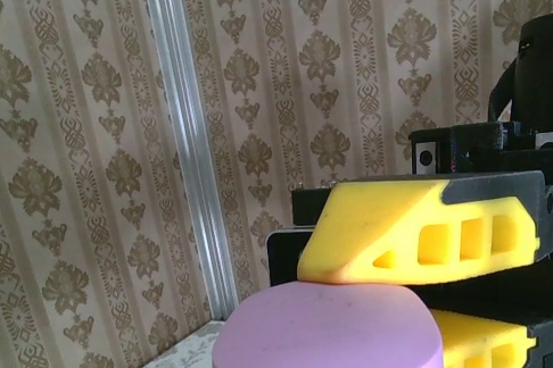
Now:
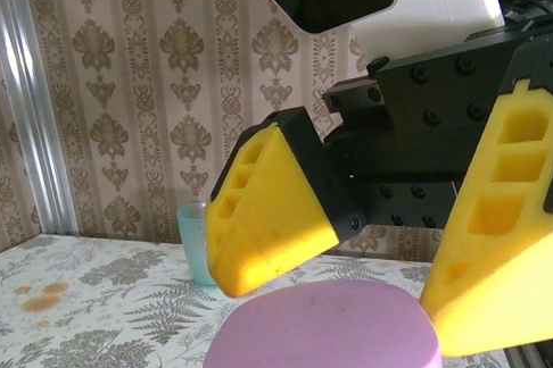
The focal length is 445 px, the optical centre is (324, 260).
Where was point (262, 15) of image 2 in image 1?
[404, 109]
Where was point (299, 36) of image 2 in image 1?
[442, 124]
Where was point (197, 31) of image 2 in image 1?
[344, 132]
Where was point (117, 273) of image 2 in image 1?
hidden
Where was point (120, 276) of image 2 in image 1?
hidden
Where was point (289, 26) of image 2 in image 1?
[431, 116]
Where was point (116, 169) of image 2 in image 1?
hidden
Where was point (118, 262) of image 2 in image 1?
hidden
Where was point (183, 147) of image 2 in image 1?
hidden
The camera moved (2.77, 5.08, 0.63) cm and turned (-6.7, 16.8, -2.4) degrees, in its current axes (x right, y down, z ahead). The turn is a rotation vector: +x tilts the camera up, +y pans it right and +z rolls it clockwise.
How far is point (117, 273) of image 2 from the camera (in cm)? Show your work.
In image 1: hidden, so can't triangulate
Depth: about 60.9 cm
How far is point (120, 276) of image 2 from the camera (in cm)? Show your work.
In image 1: hidden, so can't triangulate
Depth: about 60.2 cm
